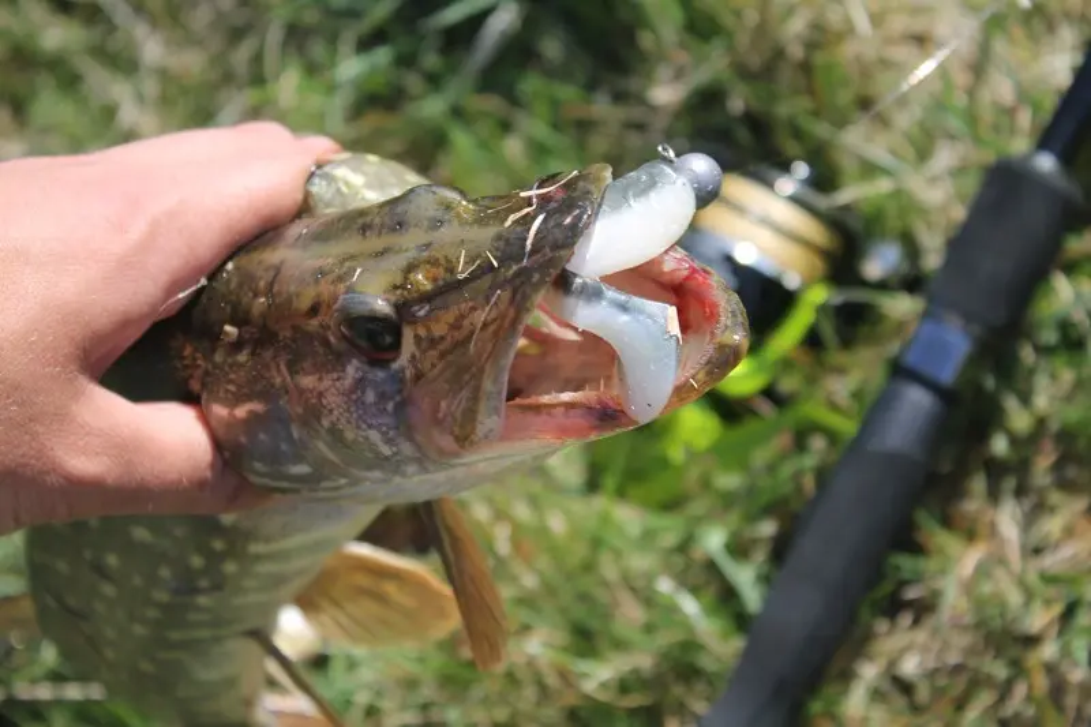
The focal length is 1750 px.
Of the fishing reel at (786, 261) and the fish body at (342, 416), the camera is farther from the fishing reel.
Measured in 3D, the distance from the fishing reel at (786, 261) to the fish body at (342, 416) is twenty-two centimetres.
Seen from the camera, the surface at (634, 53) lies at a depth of sixty-six centimetres.
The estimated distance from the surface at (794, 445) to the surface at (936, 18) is seventeen centimetres.
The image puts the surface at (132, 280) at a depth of thirty-eight centimetres.
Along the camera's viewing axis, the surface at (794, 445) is fifty-seven centimetres out.
